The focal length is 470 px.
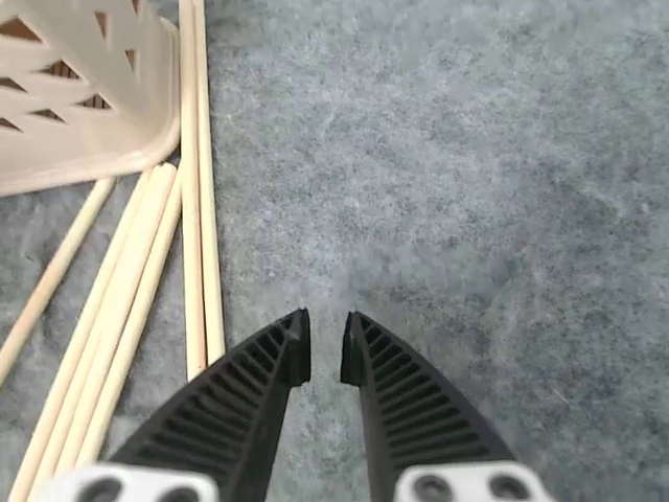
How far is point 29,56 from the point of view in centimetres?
12.8

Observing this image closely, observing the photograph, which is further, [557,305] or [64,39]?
[557,305]

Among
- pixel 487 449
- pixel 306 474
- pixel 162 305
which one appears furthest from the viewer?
pixel 162 305

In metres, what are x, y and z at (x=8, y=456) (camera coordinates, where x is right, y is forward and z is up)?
(-0.117, 0.162, -0.071)

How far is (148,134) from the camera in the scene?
0.17 m

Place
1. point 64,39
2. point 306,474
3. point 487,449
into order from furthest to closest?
point 306,474
point 64,39
point 487,449

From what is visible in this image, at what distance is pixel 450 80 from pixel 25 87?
0.14 metres

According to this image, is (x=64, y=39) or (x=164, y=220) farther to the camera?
(x=164, y=220)

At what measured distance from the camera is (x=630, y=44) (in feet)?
0.56

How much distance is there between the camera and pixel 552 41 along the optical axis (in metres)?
0.18

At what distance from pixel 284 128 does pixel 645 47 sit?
0.14m

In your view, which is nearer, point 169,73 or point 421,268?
point 421,268

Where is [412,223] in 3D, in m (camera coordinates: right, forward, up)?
(0.024, 0.166, 0.010)

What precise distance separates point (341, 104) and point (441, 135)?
0.134 feet

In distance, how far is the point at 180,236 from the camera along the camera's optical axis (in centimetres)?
17.7

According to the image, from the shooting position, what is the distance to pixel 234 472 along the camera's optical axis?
0.08 meters

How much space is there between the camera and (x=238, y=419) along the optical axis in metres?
0.09

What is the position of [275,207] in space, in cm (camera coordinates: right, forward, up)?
(-2.6, 17.5, 1.6)

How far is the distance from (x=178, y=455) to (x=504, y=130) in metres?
0.15

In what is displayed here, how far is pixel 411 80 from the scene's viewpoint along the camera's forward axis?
181 mm

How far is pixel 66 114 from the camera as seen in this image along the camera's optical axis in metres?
0.15

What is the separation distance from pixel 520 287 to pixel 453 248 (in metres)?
0.03

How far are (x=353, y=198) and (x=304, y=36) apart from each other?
0.07 m
